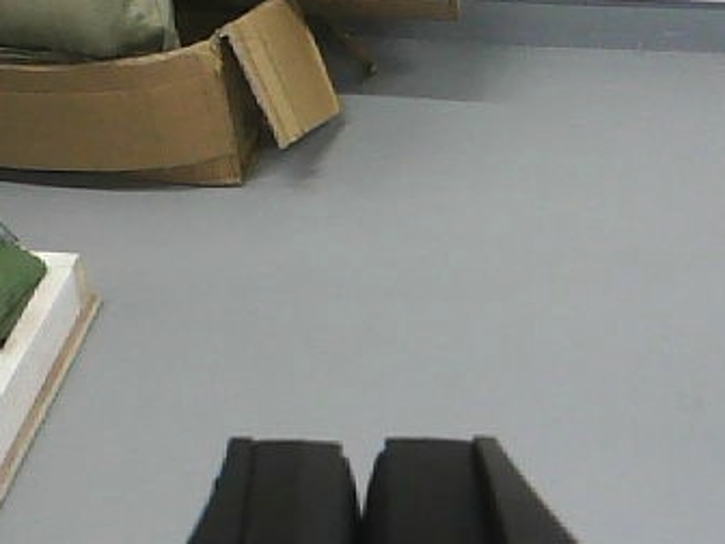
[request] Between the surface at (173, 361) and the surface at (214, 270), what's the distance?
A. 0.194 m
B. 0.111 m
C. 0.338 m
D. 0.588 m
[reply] A.
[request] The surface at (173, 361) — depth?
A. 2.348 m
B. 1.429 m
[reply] B.
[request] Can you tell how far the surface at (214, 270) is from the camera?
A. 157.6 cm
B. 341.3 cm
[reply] A.
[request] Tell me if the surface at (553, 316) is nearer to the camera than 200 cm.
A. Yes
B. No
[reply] A.
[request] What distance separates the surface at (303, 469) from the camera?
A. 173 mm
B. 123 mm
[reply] B.
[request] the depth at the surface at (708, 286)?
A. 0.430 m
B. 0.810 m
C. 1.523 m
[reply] C.
